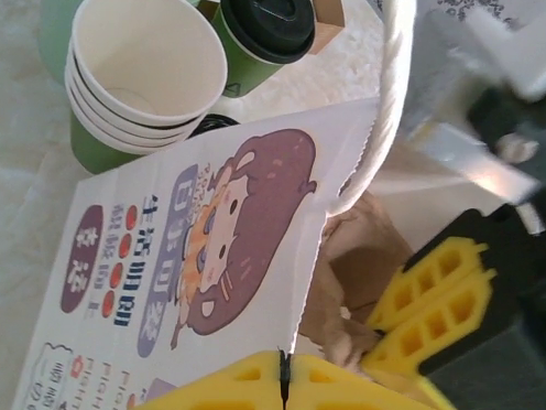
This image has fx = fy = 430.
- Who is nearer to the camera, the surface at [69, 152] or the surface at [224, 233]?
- The surface at [224, 233].
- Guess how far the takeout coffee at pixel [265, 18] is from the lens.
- Roughly 35.2 centimeters.
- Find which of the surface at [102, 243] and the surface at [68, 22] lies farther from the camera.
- The surface at [68, 22].
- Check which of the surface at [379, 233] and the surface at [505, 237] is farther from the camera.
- The surface at [379, 233].
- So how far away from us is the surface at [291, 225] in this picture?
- Roughly 12.3 centimeters.
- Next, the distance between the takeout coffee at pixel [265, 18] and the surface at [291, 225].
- Roughly 27.7 centimeters.
